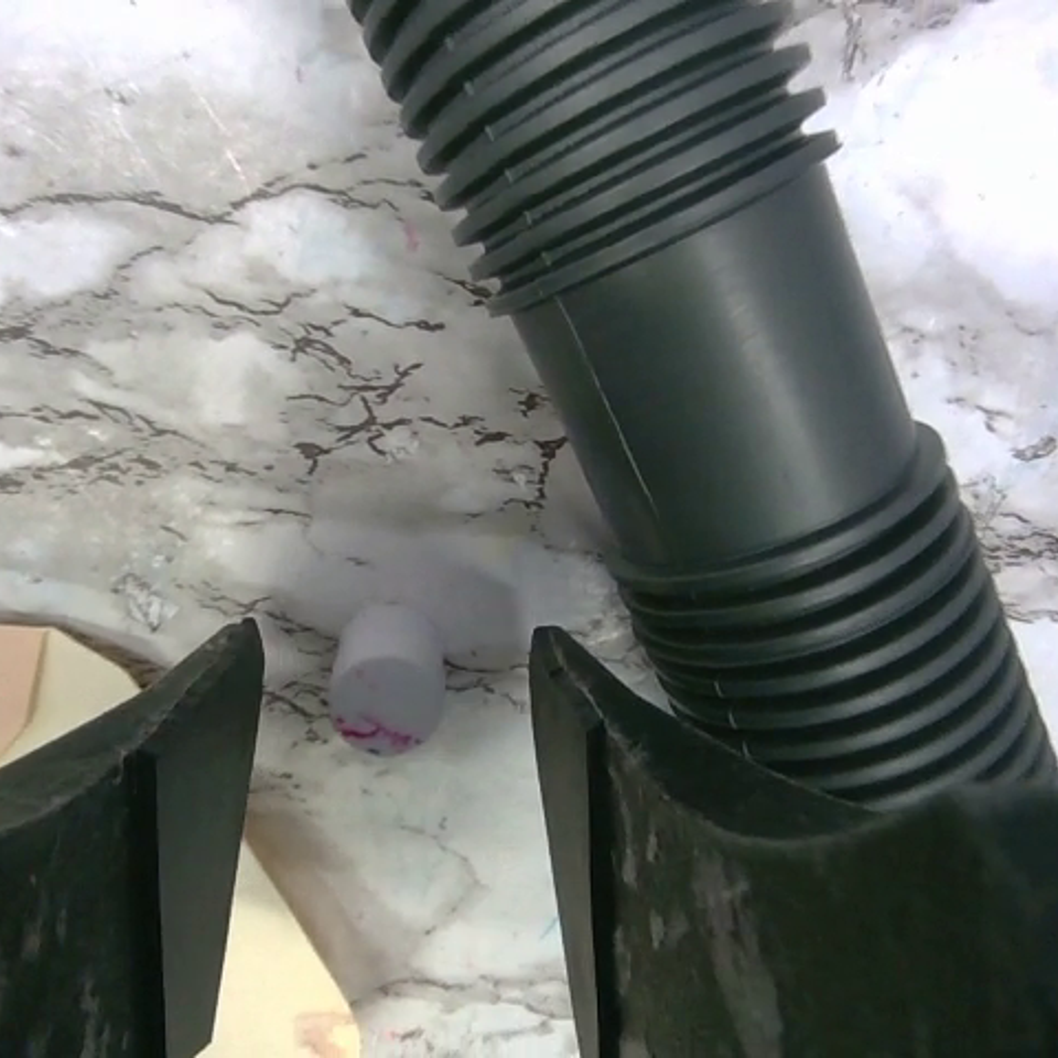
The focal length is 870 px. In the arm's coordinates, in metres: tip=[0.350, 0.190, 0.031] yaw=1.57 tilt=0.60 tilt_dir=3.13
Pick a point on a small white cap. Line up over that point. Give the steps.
Small white cap: pixel (389, 679)
Spot straight below the gripper: (393, 648)
Offset right in the image ≈ -0.001 m
Offset up in the image ≈ -0.003 m
Image right, in the arm's axes = (cos(yaw), sin(yaw)) = (cos(1.57), sin(1.57)) = (0.001, 1.000)
Image up, in the arm's axes = (-sin(yaw), cos(yaw)) = (-1.000, 0.001)
Move = offset right × image right + offset up × image up = -0.001 × (0.001, 1.000) + (-0.003) × (-1.000, 0.001) = (0.003, -0.001) m
Goal = tip + move = (0.350, 0.190) + (0.003, -0.001) = (0.353, 0.189) m
Distance to move = √(0.003² + (-0.001)²) = 0.003 m
Lined up already (within 0.02 m)? 0.003 < 0.02, so yes
